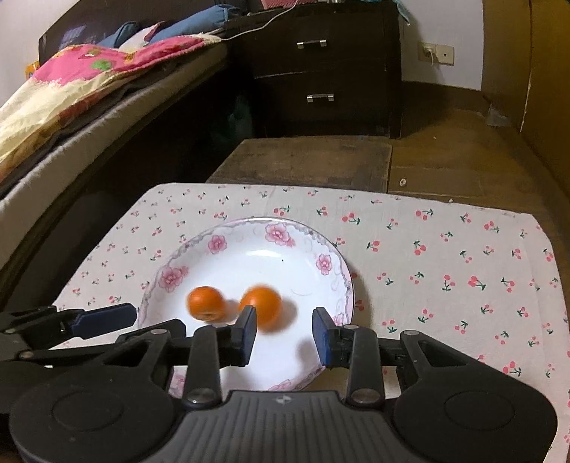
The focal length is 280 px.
Is pixel (515, 283) nearer the camera than pixel (347, 165), or is it the reverse? Answer in JSON. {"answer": "pixel (515, 283)"}
Is the cherry-print counter at (450, 257) nearer the camera than pixel (412, 345), or is it the reverse? Answer in JSON. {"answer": "pixel (412, 345)"}
Is pixel (96, 46) nearer the camera than pixel (216, 219), or is it the reverse? Answer in JSON. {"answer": "pixel (216, 219)"}
